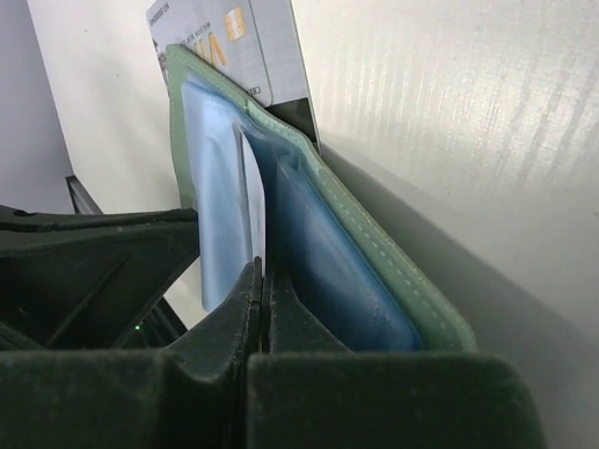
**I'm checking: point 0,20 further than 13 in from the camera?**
yes

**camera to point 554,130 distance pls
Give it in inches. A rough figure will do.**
3

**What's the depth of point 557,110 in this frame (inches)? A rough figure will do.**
3

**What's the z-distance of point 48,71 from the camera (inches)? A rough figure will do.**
18

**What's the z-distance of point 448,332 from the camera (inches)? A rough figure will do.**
4

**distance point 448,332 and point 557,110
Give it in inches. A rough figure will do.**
2

